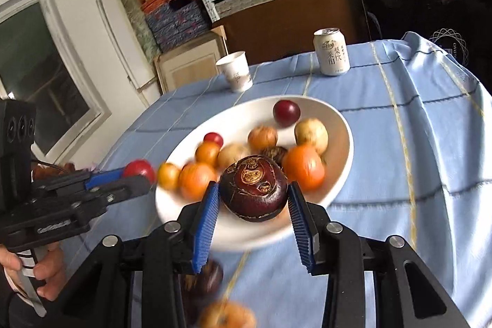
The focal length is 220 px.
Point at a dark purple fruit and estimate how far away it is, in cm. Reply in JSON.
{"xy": [254, 189], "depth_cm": 11.2}
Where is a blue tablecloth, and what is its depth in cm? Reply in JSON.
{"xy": [428, 146], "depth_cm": 18.4}
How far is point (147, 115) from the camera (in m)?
0.629
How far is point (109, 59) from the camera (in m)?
1.215
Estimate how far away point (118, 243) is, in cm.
6.2
